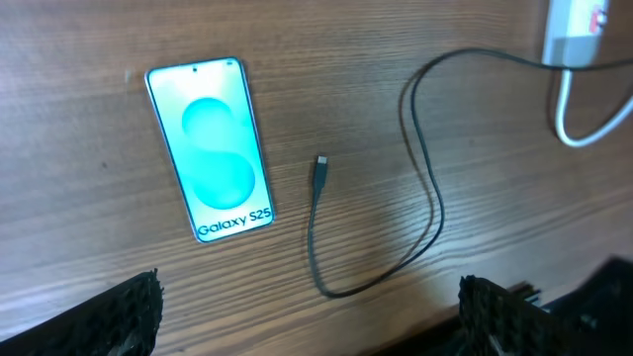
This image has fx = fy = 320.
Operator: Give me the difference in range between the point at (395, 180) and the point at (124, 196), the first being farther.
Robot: Roughly 3.5 inches farther from the camera.
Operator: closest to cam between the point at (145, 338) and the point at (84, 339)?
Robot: The point at (84, 339) is nearer.
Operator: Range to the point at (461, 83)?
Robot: It's 13.2 inches away.
